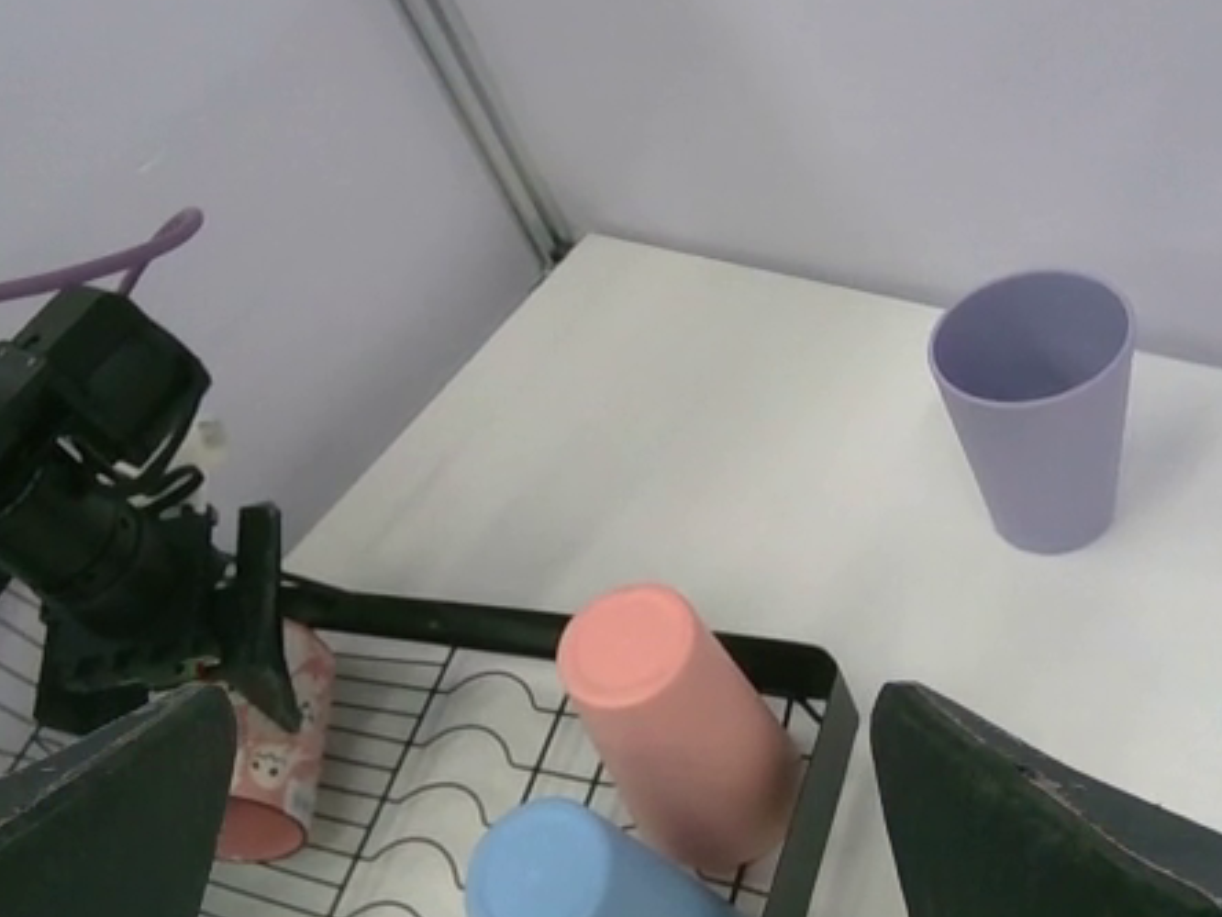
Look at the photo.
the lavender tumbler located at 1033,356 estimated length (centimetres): 13.8
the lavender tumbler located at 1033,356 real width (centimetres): 7.5
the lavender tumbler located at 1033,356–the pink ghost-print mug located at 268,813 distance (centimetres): 45.4
